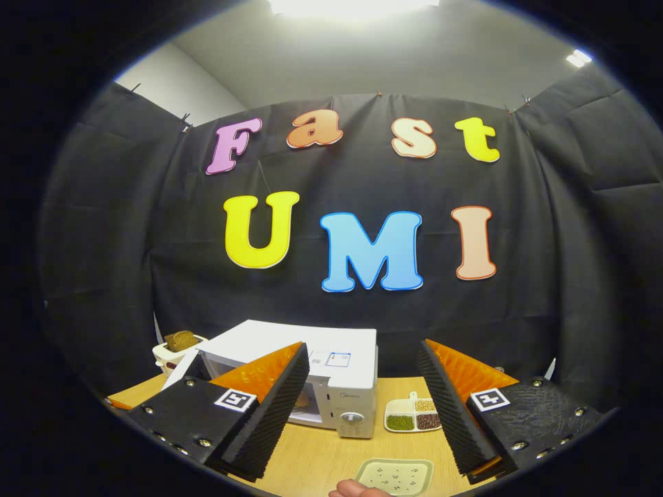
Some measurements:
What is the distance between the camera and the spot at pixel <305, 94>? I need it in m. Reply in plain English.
The distance between the lens and the spot at pixel <305, 94> is 1.824 m.

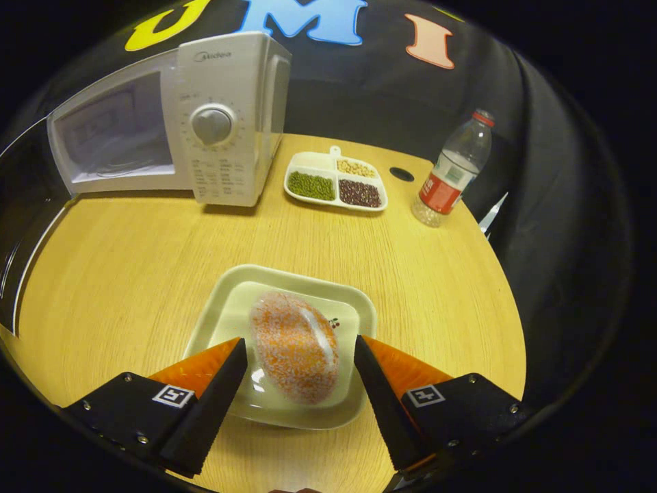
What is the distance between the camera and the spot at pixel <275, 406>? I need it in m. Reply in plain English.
The distance between the lens and the spot at pixel <275, 406> is 0.130 m.

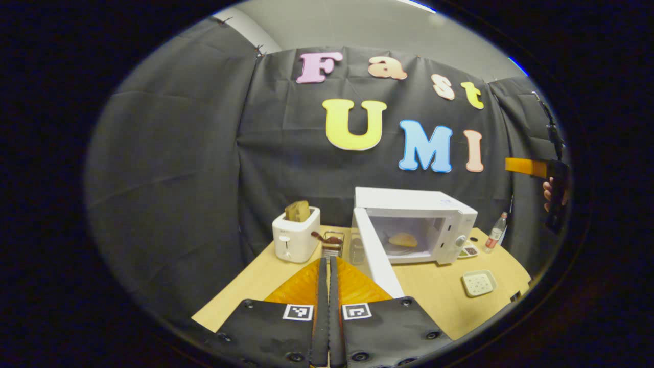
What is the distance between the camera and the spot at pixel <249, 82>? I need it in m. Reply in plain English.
The distance between the lens and the spot at pixel <249, 82> is 0.740 m.

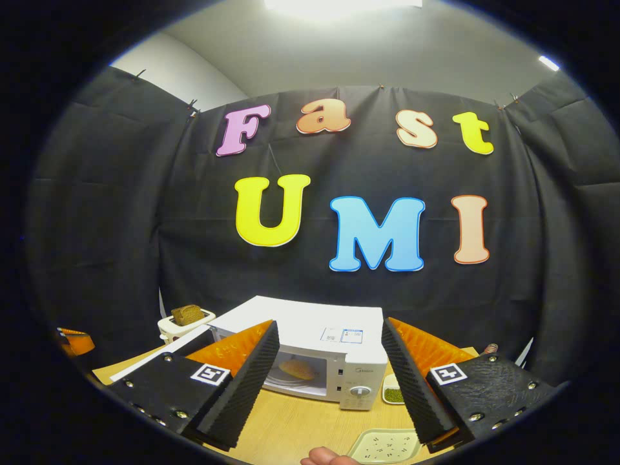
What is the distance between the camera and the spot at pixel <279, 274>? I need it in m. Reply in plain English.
The distance between the lens and the spot at pixel <279, 274> is 0.764 m.

